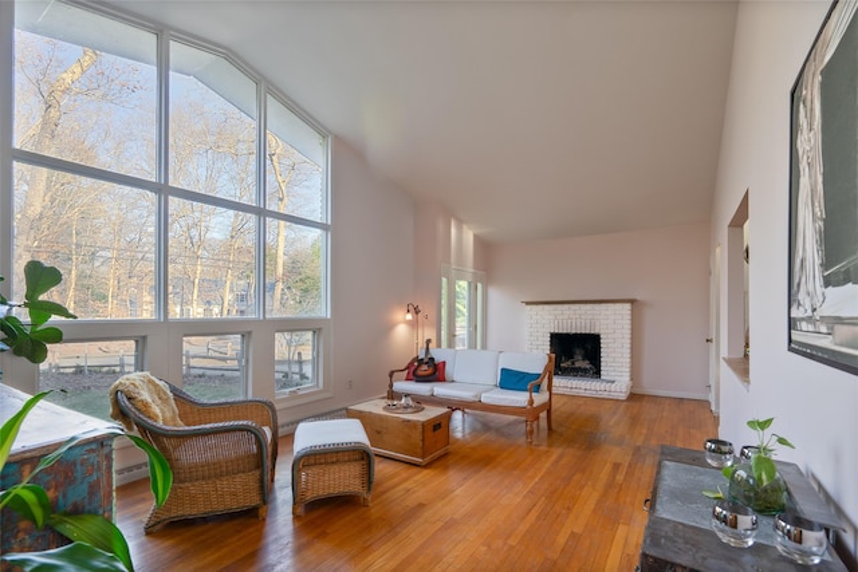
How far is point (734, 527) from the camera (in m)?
0.99
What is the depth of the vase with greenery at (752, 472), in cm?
114.4
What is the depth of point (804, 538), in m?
0.90
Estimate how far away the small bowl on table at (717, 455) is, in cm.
152.0
